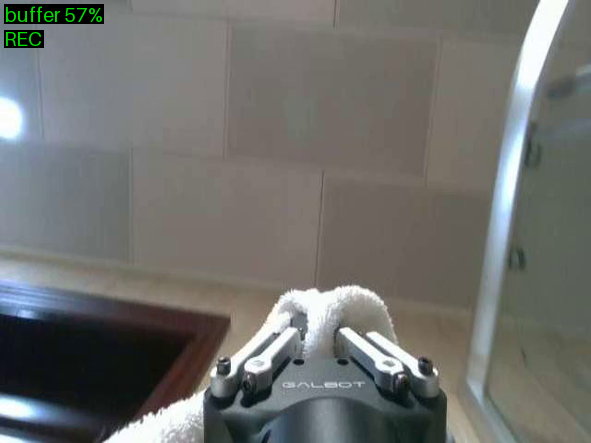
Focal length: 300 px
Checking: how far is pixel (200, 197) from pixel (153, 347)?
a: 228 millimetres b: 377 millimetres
b
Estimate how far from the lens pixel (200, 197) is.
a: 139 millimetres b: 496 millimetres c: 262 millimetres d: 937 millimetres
d
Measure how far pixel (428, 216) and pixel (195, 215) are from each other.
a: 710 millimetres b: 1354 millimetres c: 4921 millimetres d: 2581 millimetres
a
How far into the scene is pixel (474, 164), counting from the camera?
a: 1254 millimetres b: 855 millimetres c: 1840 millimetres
b
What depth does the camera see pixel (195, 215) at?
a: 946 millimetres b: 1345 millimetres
a
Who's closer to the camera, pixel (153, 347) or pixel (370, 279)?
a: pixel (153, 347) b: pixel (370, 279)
a
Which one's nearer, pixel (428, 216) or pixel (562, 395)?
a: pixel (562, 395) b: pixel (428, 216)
a
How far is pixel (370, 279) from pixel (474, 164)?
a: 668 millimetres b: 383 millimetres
b
